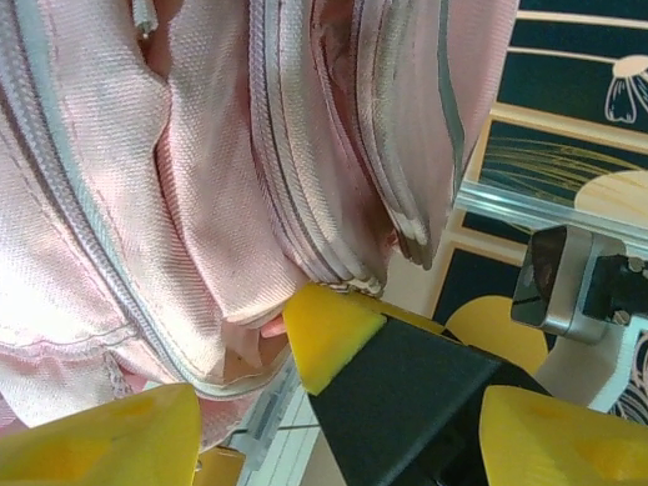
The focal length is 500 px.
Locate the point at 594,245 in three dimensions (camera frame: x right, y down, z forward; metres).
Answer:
(0.098, 0.001, 0.177)

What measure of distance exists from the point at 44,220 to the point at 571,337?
169mm

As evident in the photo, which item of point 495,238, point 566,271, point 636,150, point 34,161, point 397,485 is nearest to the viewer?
point 34,161

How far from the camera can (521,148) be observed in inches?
29.87

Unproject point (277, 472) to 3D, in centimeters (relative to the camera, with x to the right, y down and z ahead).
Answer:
(-5.7, 28.2, 61.4)

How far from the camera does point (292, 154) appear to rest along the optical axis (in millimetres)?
129

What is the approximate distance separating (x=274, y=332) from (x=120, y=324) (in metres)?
0.058

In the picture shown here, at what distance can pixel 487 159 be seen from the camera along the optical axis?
2.707 feet

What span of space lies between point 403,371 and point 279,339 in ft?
0.173

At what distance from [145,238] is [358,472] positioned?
0.094 m

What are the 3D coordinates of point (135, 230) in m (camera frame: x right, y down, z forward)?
(-0.043, -0.003, 0.112)

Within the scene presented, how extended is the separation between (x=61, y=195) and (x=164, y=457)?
61 mm

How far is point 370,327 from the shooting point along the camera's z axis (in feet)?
0.506

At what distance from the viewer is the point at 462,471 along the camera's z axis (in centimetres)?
14.9

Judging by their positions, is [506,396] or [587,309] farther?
[587,309]

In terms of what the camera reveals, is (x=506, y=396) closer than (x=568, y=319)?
Yes

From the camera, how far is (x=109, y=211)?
10.9 centimetres

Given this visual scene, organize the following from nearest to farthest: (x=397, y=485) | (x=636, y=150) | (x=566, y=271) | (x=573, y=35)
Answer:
1. (x=397, y=485)
2. (x=566, y=271)
3. (x=573, y=35)
4. (x=636, y=150)

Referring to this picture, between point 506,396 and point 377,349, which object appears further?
point 377,349

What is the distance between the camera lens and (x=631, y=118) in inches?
24.00

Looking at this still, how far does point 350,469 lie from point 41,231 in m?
0.107

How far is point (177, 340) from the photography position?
0.136 metres

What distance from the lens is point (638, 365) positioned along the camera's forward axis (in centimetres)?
80.7
